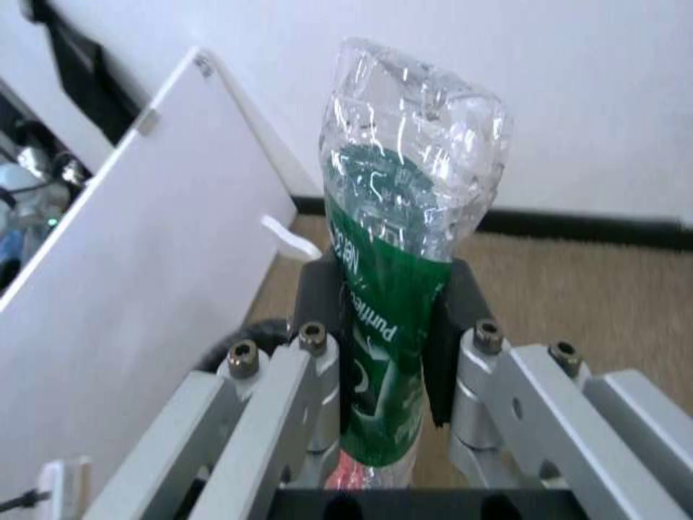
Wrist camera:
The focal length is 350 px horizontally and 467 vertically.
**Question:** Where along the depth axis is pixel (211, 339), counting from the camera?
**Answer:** Somewhere near 81.2 centimeters.

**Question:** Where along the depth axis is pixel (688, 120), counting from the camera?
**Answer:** Somewhere near 44.7 centimeters.

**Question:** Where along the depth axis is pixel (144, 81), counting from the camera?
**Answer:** Somewhere near 94.6 centimeters.

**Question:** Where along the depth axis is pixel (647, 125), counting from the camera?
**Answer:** Somewhere near 47.0 centimeters.

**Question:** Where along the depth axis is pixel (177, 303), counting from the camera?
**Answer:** Somewhere near 74.4 centimeters.

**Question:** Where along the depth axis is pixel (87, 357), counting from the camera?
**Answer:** Somewhere near 62.1 centimeters.

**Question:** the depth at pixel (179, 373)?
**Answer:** I'd say 75.7 centimeters.

